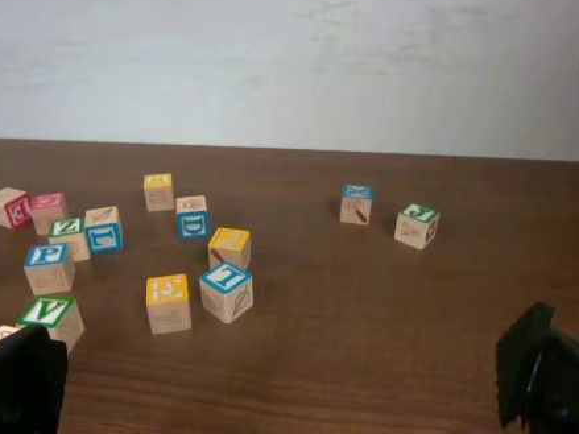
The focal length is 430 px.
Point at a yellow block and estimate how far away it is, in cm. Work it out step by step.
Pixel: (165, 288)
Edge pixels: (146, 292), (186, 287)
Apparent size = sqrt((186 - 146)^2 + (292 - 287)^2) = 40 px
Real size ≈ 3.0 cm
Distance = focal length * real size / apparent size = 430 * 3.0 / 40 = 32.2 cm
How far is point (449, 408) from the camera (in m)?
0.28
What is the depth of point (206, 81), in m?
0.62
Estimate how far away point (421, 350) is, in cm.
31.9
